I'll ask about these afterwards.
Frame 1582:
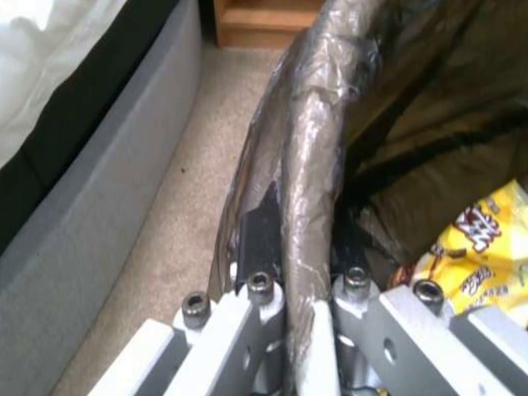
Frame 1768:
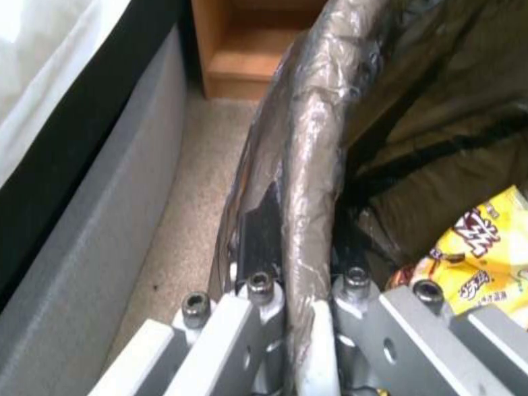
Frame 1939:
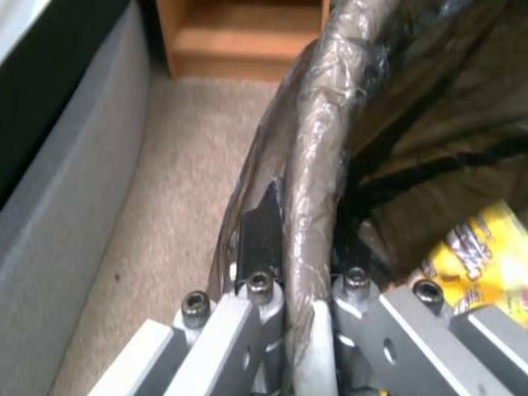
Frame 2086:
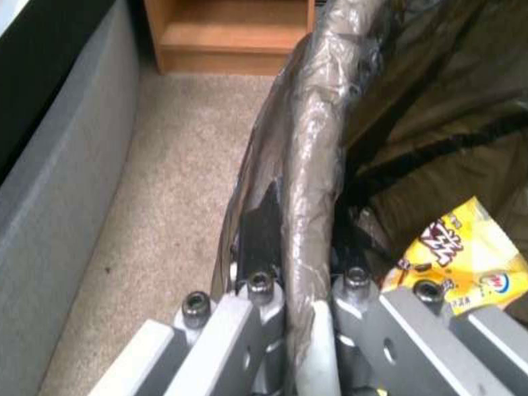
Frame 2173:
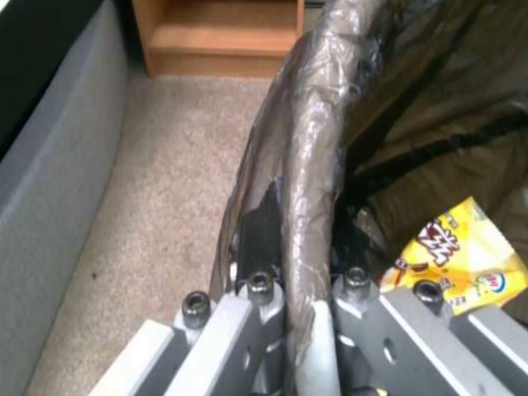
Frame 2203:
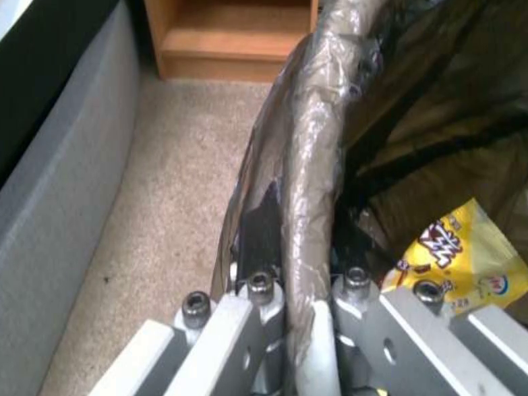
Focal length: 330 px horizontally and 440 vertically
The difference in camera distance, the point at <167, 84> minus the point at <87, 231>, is twenty-nine centimetres.
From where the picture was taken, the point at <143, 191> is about sixty-eight centimetres away.
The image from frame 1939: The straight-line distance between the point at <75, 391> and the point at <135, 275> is sixteen centimetres.
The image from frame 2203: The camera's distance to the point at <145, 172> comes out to seventy-one centimetres.
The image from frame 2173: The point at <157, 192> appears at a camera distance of sixty-eight centimetres.
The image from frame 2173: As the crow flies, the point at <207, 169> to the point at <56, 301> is thirty-three centimetres.
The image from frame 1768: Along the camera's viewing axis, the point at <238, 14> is one hundred four centimetres out.
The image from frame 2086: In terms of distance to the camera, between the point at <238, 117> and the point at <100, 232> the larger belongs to the point at <238, 117>.
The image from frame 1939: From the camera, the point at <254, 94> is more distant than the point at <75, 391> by thirty-four centimetres.
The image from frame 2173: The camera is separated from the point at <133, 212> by sixty-six centimetres.
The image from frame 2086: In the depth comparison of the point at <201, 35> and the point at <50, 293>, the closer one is the point at <50, 293>.
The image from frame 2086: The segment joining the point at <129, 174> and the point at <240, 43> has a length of thirty-seven centimetres.
